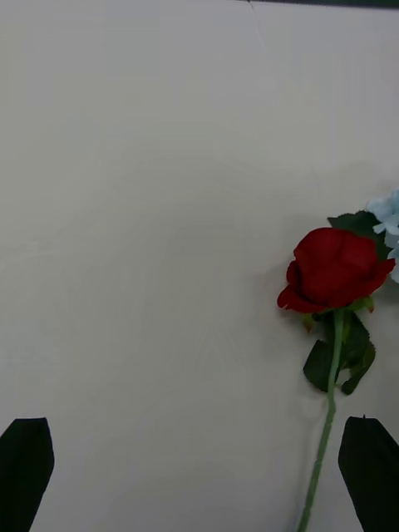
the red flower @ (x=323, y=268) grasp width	0.073 m
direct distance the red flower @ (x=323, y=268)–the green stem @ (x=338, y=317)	0.048 m
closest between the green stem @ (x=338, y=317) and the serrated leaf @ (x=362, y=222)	the green stem
